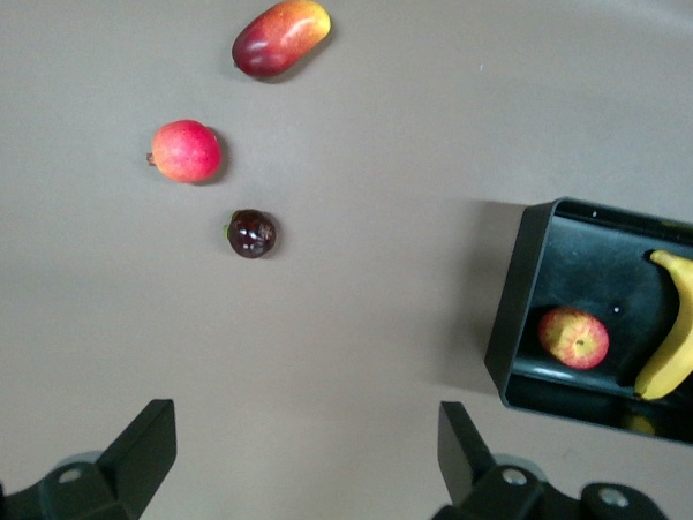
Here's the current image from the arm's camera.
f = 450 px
Question: Looking down from my wrist, is the pinkish-red round fruit near <186, 149> off to my left?
Answer: yes

Question: Along the direction of approach, how far does the pinkish-red round fruit near <186, 149> lie ahead of the tips? Use cm. Round it. Just the number.
Answer: 37

